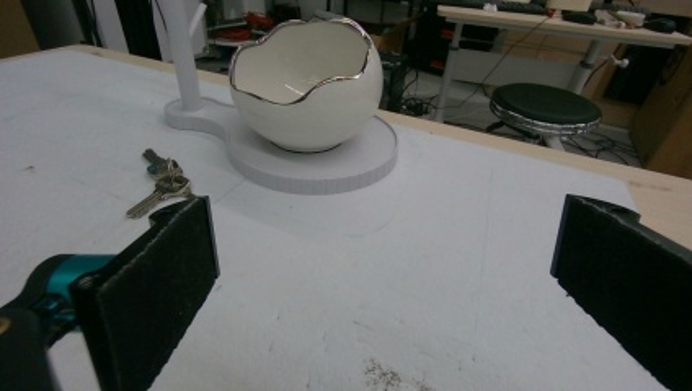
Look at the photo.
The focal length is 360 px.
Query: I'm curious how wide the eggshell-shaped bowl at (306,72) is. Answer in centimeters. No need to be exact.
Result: It's about 12 cm across.
